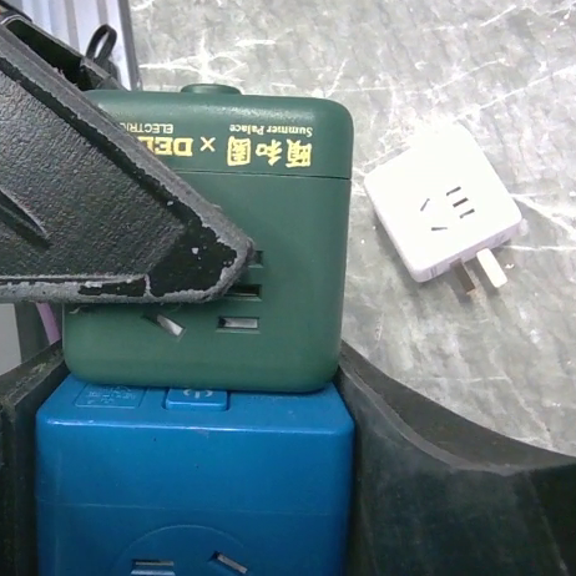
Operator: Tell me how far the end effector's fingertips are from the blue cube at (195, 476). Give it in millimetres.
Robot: About 59 millimetres.
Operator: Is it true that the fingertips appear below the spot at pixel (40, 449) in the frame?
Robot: No.
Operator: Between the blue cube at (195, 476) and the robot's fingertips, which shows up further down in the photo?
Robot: The blue cube at (195, 476).
